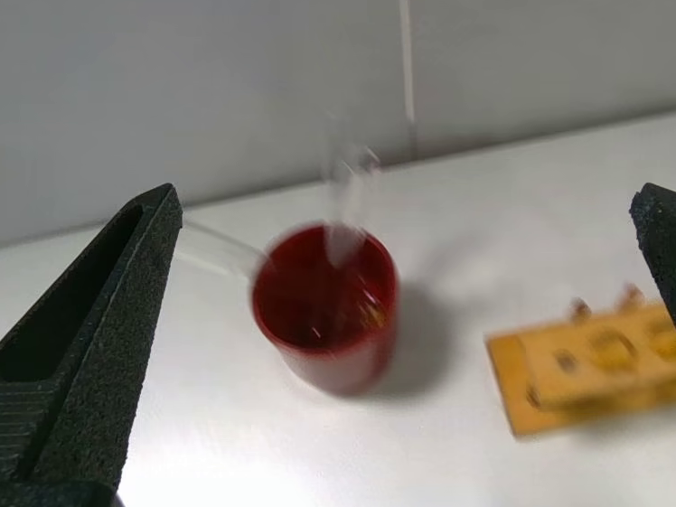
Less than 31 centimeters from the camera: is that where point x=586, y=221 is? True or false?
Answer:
false
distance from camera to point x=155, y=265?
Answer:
around 11.0 centimeters
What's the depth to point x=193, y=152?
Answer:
around 42.8 centimeters
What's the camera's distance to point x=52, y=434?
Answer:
around 7.2 centimeters
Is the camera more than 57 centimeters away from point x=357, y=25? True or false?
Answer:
false
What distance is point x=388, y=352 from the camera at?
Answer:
around 36.3 centimeters
